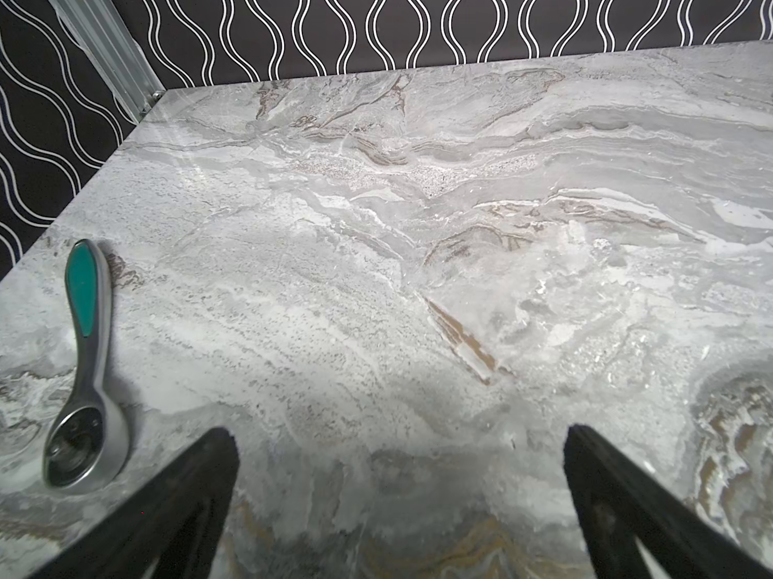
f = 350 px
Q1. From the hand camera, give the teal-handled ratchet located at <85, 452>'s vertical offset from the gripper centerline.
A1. Down by 45 millimeters.

